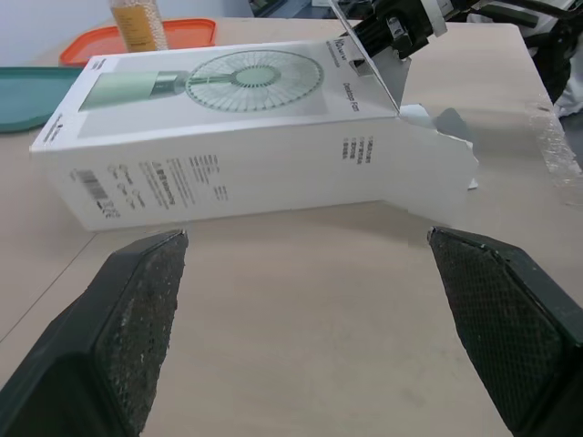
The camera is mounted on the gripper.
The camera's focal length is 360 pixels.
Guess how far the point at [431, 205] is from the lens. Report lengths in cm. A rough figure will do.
About 28 centimetres from the camera.
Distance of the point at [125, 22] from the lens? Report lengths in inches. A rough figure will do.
Somewhere near 18 inches.
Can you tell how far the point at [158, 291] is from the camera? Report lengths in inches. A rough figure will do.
Around 3 inches.
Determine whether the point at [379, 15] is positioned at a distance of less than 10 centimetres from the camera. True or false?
false
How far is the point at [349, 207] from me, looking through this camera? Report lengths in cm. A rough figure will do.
About 30 centimetres from the camera.
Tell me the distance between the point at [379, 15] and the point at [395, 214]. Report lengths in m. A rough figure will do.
Somewhere around 0.16 metres.
